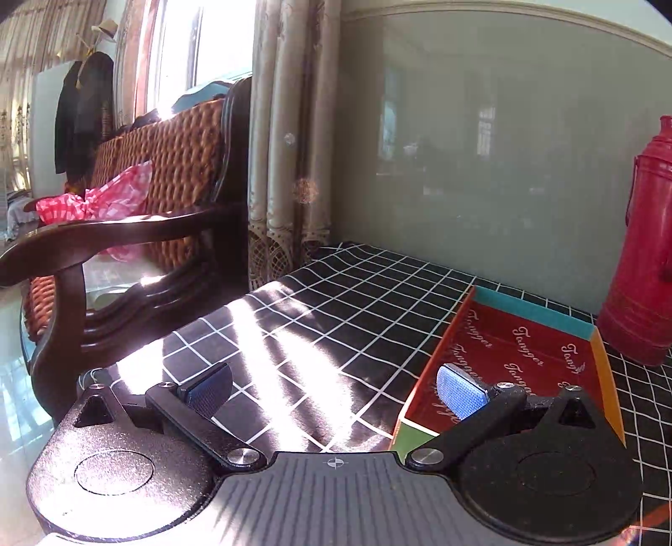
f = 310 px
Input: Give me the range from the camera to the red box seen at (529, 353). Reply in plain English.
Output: The depth is 0.32 metres.
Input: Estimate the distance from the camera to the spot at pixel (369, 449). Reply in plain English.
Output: Roughly 0.21 metres.
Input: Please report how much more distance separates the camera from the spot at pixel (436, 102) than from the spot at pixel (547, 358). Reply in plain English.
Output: Roughly 0.19 metres.
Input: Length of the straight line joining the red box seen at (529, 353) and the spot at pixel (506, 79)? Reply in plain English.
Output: roughly 0.46 metres
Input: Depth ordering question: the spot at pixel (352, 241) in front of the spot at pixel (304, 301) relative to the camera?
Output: no
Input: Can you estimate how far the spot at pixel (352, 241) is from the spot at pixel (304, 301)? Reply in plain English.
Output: About 0.28 metres.
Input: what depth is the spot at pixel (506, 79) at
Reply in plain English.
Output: I'd say 0.40 metres.
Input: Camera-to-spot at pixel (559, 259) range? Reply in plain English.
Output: Close to 0.45 metres.
